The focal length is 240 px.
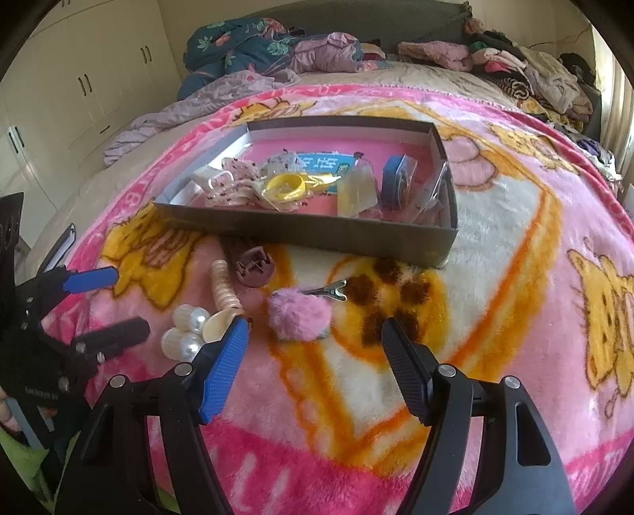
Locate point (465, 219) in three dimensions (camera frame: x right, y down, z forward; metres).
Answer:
(0.146, -0.040, 0.200)

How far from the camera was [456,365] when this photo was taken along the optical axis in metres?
0.127

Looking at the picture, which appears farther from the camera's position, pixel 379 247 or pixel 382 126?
pixel 382 126

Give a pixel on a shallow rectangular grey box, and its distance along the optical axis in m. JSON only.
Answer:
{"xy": [309, 228], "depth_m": 0.180}

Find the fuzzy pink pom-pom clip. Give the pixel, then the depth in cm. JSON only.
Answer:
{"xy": [299, 315], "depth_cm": 13.6}

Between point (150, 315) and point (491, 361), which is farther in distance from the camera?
point (150, 315)

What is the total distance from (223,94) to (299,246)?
929 mm

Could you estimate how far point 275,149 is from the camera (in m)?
0.338

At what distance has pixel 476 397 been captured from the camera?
0.200 ft

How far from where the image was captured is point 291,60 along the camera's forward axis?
0.934 meters

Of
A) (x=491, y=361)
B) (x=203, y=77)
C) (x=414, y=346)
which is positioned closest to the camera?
(x=414, y=346)

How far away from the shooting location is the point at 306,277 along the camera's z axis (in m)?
0.184

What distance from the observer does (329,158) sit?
287 millimetres

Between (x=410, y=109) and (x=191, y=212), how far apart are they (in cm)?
46.9

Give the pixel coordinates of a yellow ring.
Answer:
(285, 186)

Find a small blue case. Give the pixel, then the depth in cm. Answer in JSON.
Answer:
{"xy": [396, 180], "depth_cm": 18.7}

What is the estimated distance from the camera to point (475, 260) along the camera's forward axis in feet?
0.552

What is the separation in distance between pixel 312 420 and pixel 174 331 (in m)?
0.113

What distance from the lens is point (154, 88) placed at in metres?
1.643

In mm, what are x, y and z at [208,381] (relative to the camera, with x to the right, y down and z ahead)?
(-36, 41, 70)

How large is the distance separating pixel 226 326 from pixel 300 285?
0.062m

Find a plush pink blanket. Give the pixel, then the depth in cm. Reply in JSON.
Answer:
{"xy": [495, 246], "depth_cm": 17.2}
